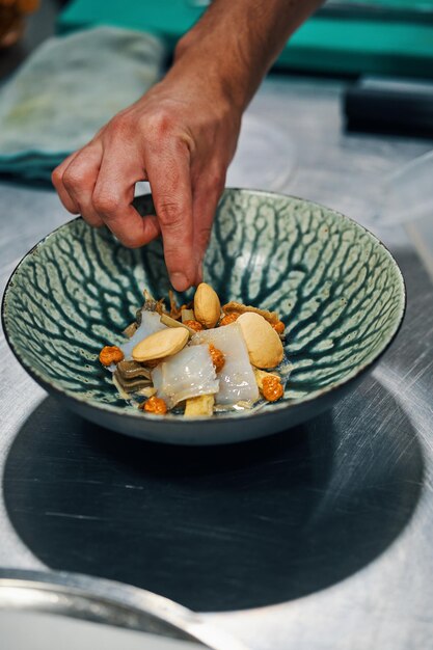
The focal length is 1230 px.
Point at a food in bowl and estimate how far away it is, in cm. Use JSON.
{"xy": [198, 357], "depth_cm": 67.2}
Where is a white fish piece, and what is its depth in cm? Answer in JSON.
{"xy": [233, 364], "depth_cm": 68.4}
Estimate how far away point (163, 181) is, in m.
0.714
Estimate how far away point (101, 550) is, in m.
0.626
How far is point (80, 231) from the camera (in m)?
0.757
